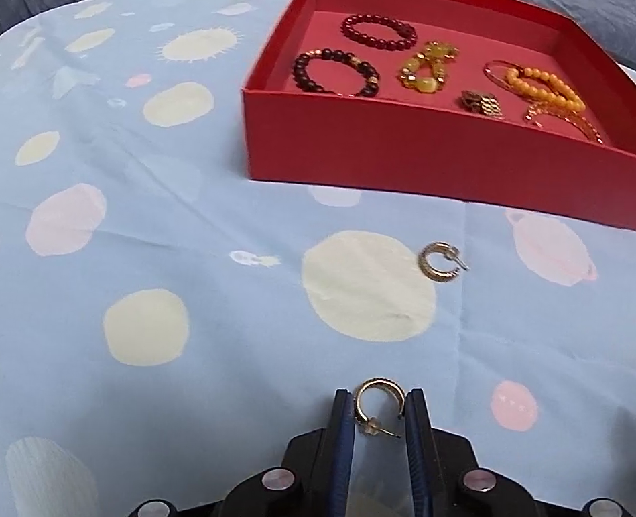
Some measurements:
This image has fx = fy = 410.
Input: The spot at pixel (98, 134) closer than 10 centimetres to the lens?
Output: No
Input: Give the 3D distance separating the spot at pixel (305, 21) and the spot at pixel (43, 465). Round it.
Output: 32 centimetres
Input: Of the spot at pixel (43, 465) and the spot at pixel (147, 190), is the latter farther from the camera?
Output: Yes
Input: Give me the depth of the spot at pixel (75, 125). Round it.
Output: 22 centimetres
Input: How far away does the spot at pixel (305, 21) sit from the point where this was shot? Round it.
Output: 29 centimetres
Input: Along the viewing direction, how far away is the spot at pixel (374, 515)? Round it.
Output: 11 centimetres
